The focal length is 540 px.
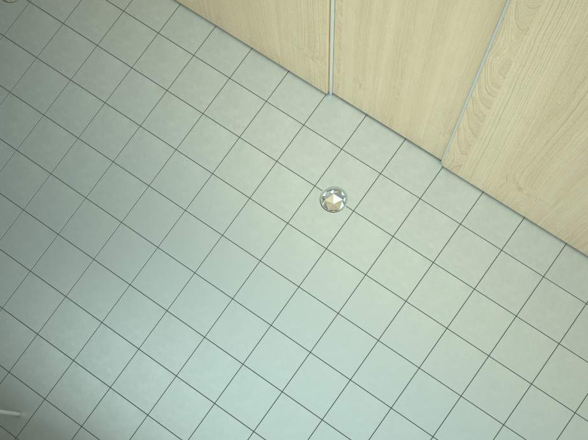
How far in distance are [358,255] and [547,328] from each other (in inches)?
52.1

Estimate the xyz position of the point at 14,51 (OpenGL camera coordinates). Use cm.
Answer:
(-205, 118, -455)

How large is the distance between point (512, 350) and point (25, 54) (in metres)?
4.07

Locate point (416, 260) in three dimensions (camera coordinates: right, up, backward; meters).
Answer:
(0.82, -0.27, -3.74)

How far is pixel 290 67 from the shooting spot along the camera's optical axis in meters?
4.29

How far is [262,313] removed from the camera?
3648mm

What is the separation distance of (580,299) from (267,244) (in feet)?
6.88

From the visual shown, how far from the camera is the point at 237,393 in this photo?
344 centimetres

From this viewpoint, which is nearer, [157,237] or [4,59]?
[157,237]

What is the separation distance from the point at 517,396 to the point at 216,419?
6.44 feet

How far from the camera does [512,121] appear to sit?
3.25m

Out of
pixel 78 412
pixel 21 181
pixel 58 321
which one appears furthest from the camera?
pixel 21 181

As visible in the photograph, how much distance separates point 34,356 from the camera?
11.8ft

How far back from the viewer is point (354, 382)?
3430mm

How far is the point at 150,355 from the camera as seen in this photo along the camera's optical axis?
3.57m

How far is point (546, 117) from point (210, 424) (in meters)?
2.59

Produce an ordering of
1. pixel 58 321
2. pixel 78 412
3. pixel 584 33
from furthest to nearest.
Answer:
pixel 58 321, pixel 78 412, pixel 584 33

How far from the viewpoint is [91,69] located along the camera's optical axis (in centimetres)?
445

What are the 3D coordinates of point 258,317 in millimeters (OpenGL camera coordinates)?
(-241, -631, -3641)

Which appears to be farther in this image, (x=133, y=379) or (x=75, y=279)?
(x=75, y=279)

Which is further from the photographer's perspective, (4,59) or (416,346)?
(4,59)

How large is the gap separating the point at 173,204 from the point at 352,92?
143 centimetres

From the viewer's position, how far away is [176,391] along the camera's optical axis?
3465 millimetres
